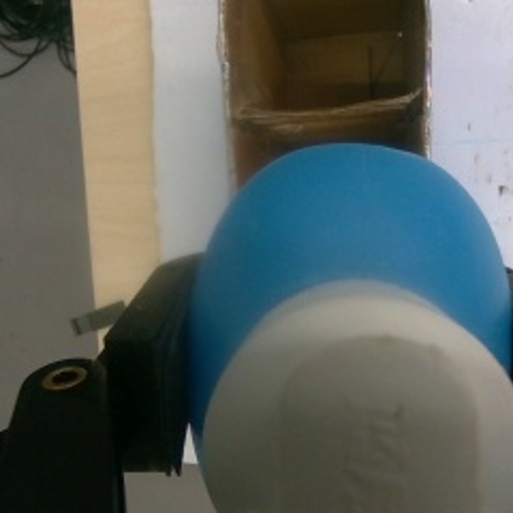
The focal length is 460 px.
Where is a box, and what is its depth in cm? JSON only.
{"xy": [323, 58], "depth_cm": 38.0}
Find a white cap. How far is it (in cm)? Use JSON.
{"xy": [366, 413], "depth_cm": 5.5}
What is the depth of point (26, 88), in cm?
108.9
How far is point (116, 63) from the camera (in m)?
0.429
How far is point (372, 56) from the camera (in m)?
0.374
